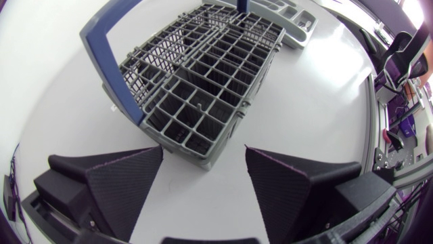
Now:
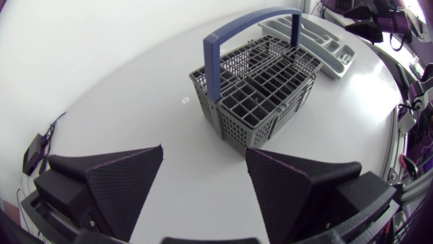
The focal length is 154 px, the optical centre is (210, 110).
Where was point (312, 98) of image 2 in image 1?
[273, 73]
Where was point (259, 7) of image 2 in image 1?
out of view
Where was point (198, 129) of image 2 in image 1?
[135, 140]
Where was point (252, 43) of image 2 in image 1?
[184, 17]
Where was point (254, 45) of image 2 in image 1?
[187, 20]
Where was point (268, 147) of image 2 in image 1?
[225, 149]
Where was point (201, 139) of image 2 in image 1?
hidden
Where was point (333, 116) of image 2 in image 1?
[301, 93]
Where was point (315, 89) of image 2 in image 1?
[275, 62]
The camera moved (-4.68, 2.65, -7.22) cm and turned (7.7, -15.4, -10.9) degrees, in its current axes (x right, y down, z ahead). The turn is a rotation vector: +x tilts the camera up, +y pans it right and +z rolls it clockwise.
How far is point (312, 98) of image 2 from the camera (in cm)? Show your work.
In image 1: (273, 73)
Lens distortion: too large to triangulate
Estimated depth: about 32.7 cm
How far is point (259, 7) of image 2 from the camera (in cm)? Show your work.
In image 1: out of view, so can't triangulate
Estimated depth: about 80.0 cm
